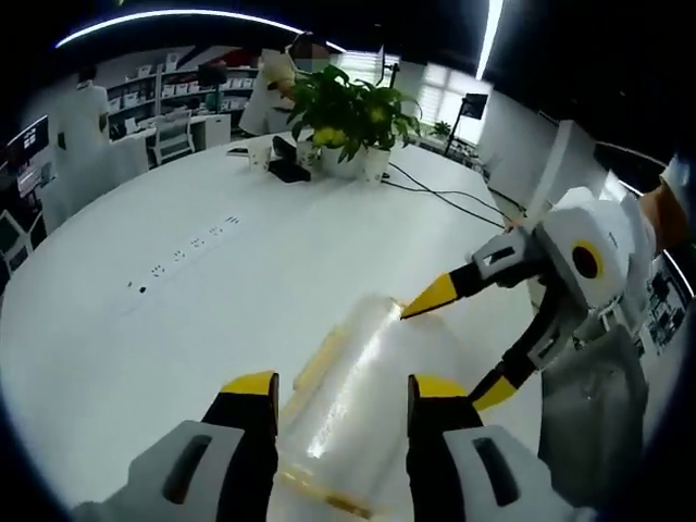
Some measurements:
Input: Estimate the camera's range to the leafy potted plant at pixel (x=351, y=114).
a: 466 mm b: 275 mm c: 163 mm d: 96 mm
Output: a: 466 mm
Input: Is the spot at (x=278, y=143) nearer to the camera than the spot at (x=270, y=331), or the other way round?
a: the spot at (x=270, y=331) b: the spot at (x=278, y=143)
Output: a: the spot at (x=270, y=331)
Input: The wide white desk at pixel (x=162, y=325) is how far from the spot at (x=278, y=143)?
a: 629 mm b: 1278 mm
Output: a: 629 mm
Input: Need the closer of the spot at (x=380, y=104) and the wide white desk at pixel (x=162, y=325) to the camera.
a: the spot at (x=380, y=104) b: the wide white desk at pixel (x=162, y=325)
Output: b: the wide white desk at pixel (x=162, y=325)
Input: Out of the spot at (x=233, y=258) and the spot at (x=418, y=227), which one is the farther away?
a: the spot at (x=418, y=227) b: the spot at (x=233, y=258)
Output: a: the spot at (x=418, y=227)
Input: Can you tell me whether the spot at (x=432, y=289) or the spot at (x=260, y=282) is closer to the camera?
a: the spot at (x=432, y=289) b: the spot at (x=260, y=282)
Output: a: the spot at (x=432, y=289)
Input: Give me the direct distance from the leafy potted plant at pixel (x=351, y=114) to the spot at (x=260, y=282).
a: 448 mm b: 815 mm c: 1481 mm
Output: a: 448 mm
